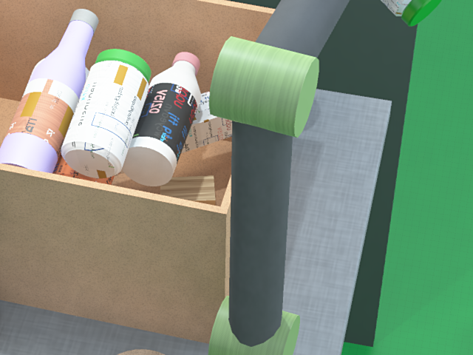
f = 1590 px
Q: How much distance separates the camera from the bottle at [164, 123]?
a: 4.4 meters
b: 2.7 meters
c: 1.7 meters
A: c: 1.7 meters
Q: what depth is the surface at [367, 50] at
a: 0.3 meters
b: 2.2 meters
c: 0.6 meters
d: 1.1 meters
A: b: 2.2 meters
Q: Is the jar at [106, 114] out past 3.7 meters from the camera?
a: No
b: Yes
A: a: No
